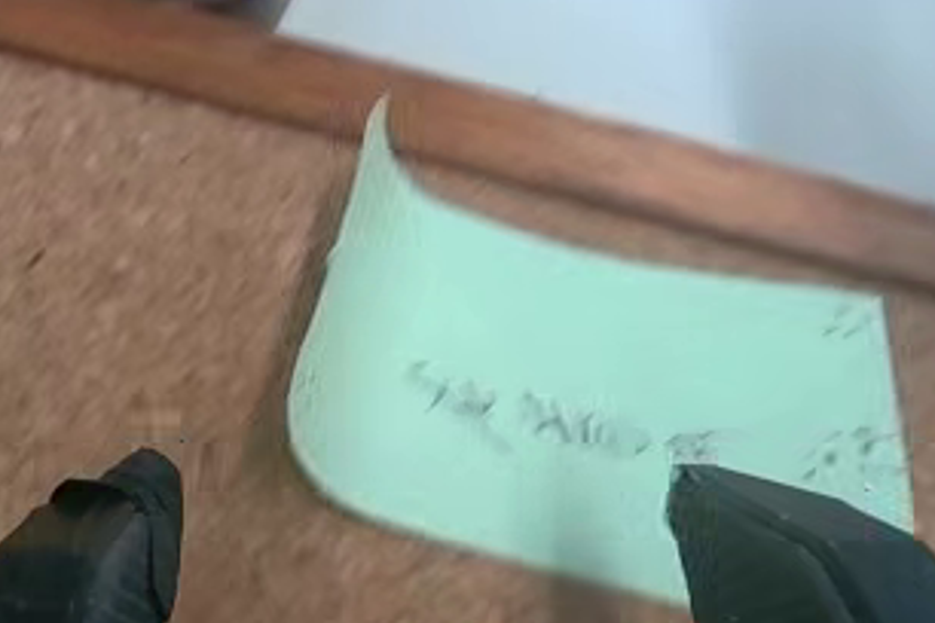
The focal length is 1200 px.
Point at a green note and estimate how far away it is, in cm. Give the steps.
Position in the image: (499, 395)
Edge pixels: (322, 291), (909, 520)
Size in pixels = sqrt((909 - 322)^2 + (520 - 291)^2) = 630 px
Actual size ≈ 6.9 cm
Depth = focal length * actual size / size in pixels = 1200 * 6.9 / 630 = 13.1 cm
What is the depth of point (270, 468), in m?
0.121
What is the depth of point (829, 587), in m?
0.081
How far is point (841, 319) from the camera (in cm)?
14.7
